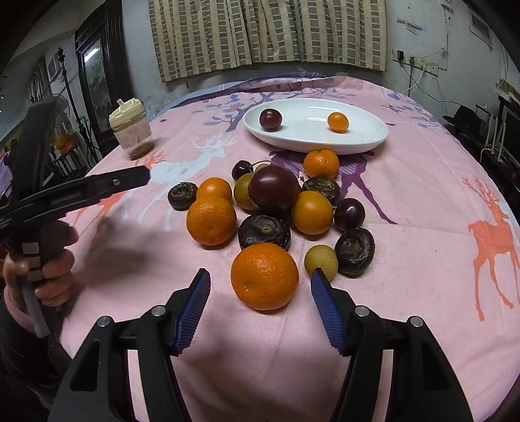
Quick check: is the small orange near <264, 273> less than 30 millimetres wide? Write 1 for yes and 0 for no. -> 0
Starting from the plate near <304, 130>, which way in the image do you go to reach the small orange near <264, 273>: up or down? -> Down
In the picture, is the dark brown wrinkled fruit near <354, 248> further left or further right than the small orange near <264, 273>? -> Right
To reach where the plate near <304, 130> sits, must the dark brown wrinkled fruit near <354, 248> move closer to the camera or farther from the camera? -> Farther
